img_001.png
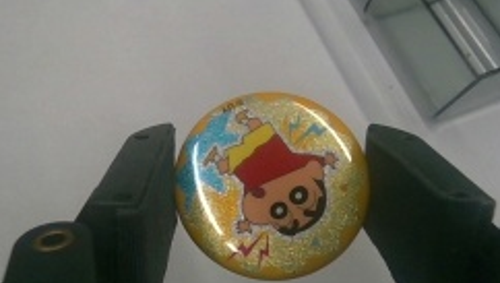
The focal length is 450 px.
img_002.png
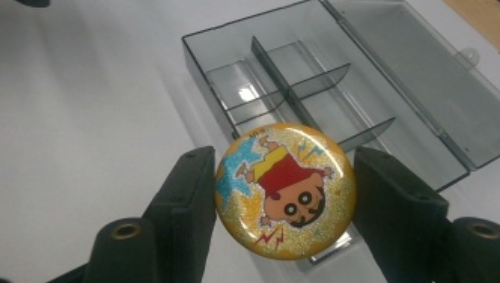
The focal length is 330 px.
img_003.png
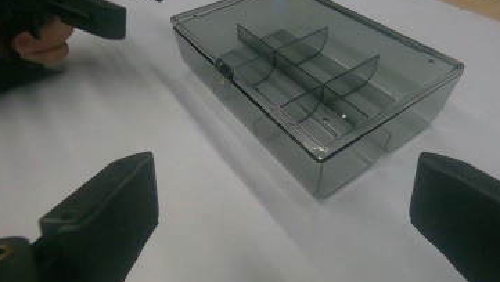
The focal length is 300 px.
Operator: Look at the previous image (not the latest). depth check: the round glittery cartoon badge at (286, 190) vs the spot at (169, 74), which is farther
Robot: spot at (169, 74)
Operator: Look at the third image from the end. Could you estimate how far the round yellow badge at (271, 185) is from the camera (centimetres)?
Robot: 8.5
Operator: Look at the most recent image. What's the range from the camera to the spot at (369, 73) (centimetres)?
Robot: 24.5
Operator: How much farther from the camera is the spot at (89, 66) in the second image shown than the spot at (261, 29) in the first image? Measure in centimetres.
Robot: 6.3
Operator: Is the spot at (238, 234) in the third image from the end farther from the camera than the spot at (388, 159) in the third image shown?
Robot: Nope.
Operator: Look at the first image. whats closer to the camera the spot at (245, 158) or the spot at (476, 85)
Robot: spot at (245, 158)
